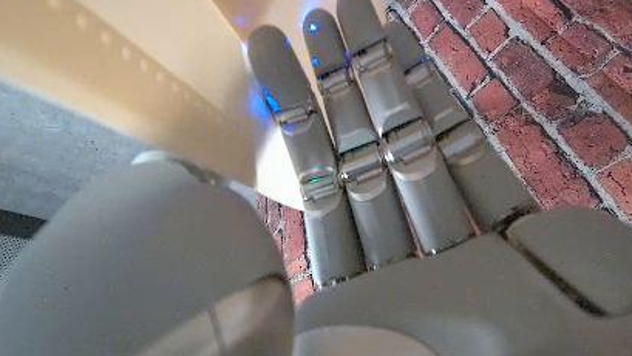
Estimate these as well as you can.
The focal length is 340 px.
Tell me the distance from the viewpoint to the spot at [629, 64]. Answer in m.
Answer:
About 0.443 m
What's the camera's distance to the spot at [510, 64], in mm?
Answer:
About 582 mm
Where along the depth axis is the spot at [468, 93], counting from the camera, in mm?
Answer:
About 627 mm
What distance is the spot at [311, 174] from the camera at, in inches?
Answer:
About 4.1 in
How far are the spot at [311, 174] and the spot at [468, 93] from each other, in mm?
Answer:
About 616 mm
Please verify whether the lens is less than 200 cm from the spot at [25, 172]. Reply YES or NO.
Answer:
YES
